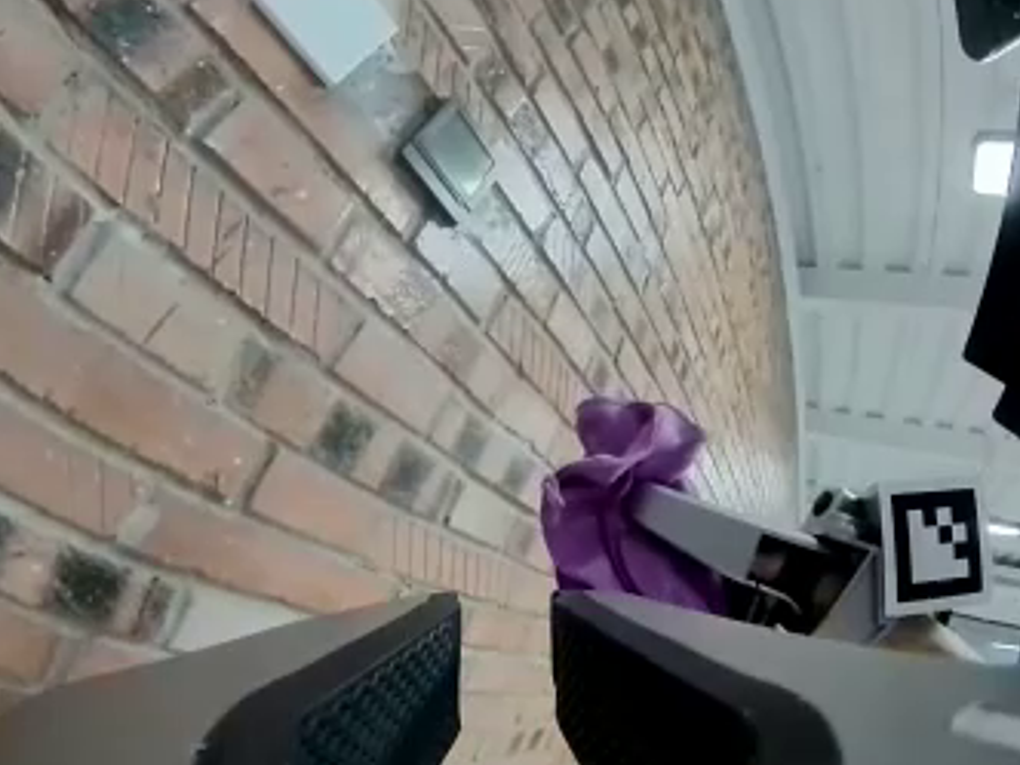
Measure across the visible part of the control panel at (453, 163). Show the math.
Real span ≈ 8.6 cm
Edges: (419, 123), (481, 195)
Span in pixels = √((481 − 419)² + (195 − 123)²) = 95 px
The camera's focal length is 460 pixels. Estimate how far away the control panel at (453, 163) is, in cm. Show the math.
Distance = focal length × real span ÷ span in pixels = 460 × 8.6 ÷ 95 = 41.6 cm
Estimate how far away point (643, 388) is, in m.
0.74
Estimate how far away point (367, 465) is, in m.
0.38
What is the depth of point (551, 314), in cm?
54.3
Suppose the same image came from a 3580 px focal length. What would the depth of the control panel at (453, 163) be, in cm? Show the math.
Distance = focal length × real span ÷ span in pixels = 3580 × 8.6 ÷ 95 = 324.1 cm
